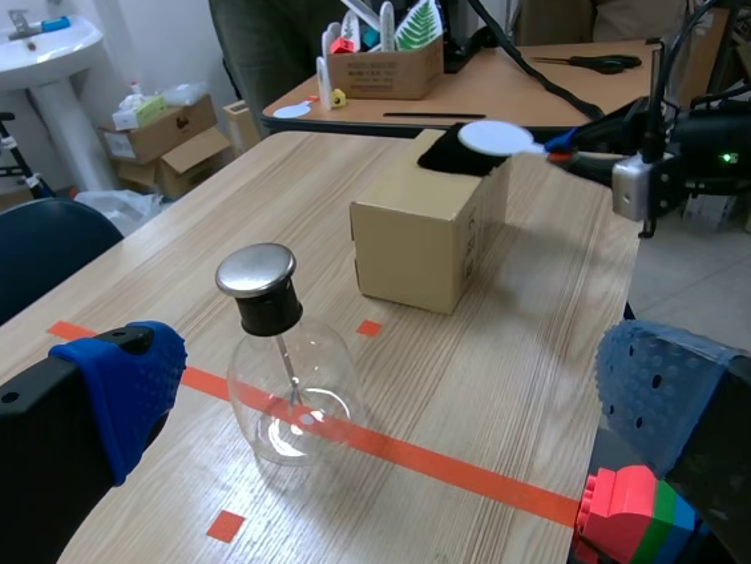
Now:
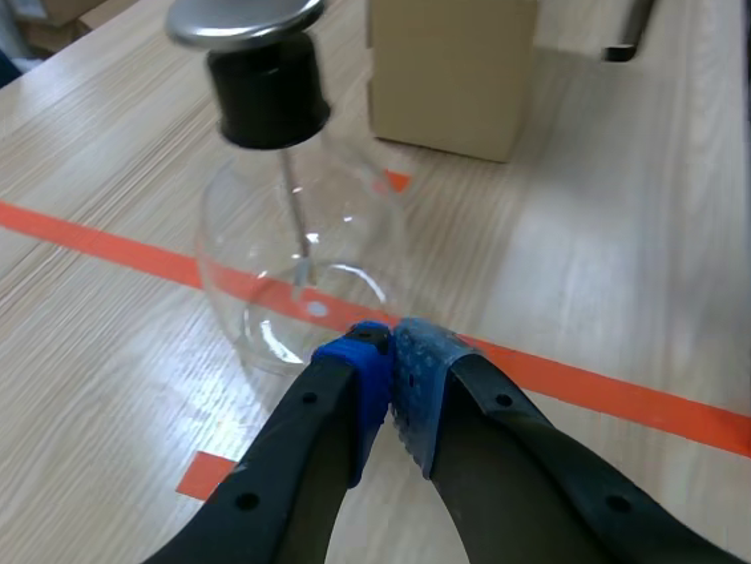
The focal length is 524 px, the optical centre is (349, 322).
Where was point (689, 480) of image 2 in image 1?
[528, 540]
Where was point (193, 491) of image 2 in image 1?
[216, 535]
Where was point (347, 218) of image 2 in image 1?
[316, 368]
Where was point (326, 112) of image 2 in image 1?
[300, 312]
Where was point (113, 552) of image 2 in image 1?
out of view
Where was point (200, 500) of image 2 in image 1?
[220, 541]
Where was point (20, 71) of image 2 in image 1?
[122, 235]
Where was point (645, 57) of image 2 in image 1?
[568, 231]
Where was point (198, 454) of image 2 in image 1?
[222, 512]
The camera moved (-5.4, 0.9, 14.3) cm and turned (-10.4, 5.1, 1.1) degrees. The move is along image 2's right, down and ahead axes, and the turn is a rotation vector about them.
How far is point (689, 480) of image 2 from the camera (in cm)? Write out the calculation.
Same point in image 1: (528, 540)
Lens distortion: small
Without the rotation = (528, 540) rotated by (10.4, -5.1, -1.1) degrees = (472, 429)
Parallax in x = 472 − 689 = -217 px
Pixels from centre = 472 − 349 = 123 px
Depth = (focal length × move right − pixels from centre × move ahead) / parallax = (524 × (-5.4) − 123 × 14.3) / (-217) = (-2829.6 − 1758.9) / (-217) = -4588.5 / (-217) = 21.1 cm
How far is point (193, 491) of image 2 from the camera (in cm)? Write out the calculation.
Same point in image 1: (216, 535)
Lens distortion: small
Without the rotation = (216, 535) rotated by (10.4, -5.1, -1.1) degrees = (177, 437)
Parallax in y = 437 − 491 = -54 px
Pixels from centre = 437 − 322 = 115 px
Depth = (focal length × move down − pixels from centre × move ahead) / parallax = (524 × 0.9 − 115 × 14.3) / (-54) = (471.6 − 1644.5) / (-54) = -1172.9 / (-54) = 21.7 cm
